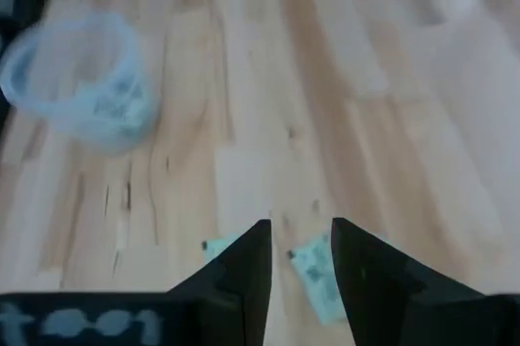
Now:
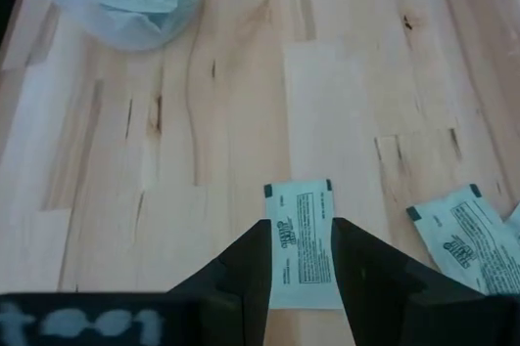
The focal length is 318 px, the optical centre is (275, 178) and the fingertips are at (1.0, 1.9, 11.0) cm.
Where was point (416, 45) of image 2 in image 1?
[295, 148]
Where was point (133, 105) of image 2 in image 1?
[109, 190]
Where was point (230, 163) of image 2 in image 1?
[179, 229]
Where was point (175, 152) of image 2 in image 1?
[141, 224]
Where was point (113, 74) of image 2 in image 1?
[93, 168]
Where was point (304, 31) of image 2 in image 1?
[227, 136]
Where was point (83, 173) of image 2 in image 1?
[72, 241]
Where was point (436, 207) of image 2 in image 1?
[303, 249]
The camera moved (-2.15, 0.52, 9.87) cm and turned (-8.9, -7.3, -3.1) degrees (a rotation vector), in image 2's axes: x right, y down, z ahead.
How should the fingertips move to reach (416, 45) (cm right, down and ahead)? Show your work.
In image 1: (295, 148)
Lens distortion: small
Corrected for the turn = (295, 148) rotated by (8.9, 7.3, 3.1) degrees = (340, 98)
Parallax in x = 340 - 416 = -76 px
Pixels from centre = 340 - 275 = 65 px
Depth = (focal length * move right - pixels from centre * move ahead) / parallax = (318 * (-2.15) - 65 * 9.87) / (-76) = (-683.7 - 641.55) / (-76) = -1325.25 / (-76) = 17.4 cm
Right of the camera = (x - centre x) * depth / focal length = (416 - 275) * 17.4 / 318 = 7.7 cm
Down from the camera = (y - centre y) * depth / focal length = (45 - 178) * 17.4 / 318 = -7.3 cm
From the fingertips = (right, down, depth) - fingertips = (7.7, -7.3, 17.4) - (1.0, 1.9, 11.0) = (6.7, -9.2, 6.4) cm
Between the fingers? no
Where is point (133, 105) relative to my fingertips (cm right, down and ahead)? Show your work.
In image 1: (109, 190)
Lens distortion: small
Corrected for the turn = (109, 190) rotated by (8.9, 7.3, 3.1) degrees = (157, 134)
Parallax in y = 134 - 105 = 29 px
Pixels from centre = 134 - 178 = -44 px
Depth = (focal length * move down - pixels from centre * move ahead) / parallax = (318 * 0.52 - (-44) * 9.87) / 29 = (165.36 - (-434.28)) / 29 = 599.64 / 29 = 20.7 cm
Right of the camera: about -9.3 cm
Down from the camera: about -4.9 cm
From the fingertips = (right, down, depth) - fingertips = (-9.3, -4.9, 20.7) - (1.0, 1.9, 11.0) = (-10.3, -6.8, 9.7) cm
Between the fingers? no
